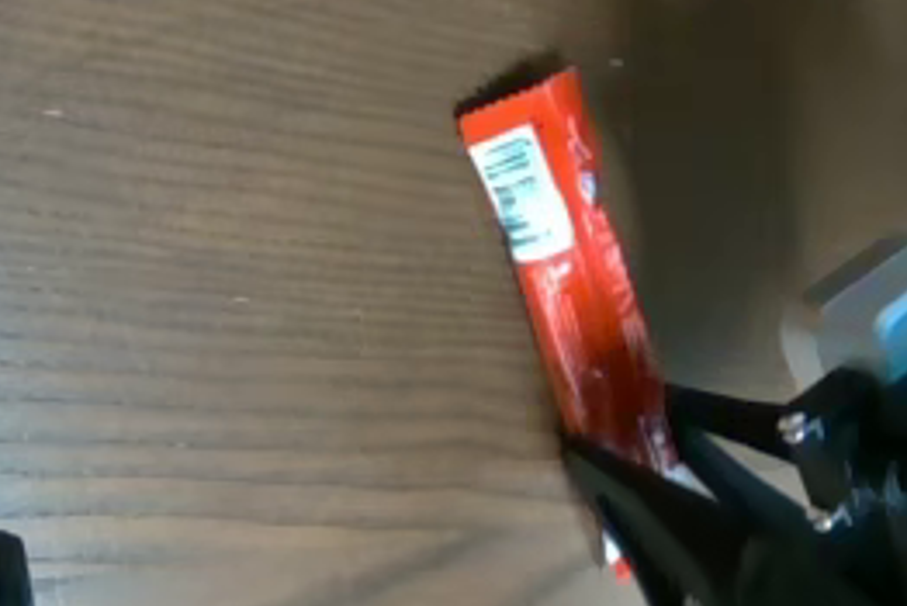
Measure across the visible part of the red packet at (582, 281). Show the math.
Actual size ≈ 2.6 cm
Opposite edges: (527, 300), (626, 267)
Size in pixels = √((626 − 527)² + (300 − 267)²) = 104 px
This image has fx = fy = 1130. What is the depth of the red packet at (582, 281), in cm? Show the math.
Depth = focal length × actual size ÷ size in pixels = 1130 × 2.6 ÷ 104 = 28.2 cm
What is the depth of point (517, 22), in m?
0.269
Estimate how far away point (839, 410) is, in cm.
20.4
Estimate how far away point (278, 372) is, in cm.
25.4
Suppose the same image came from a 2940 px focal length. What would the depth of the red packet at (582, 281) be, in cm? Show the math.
Depth = focal length × actual size ÷ size in pixels = 2940 × 2.6 ÷ 104 = 73.5 cm
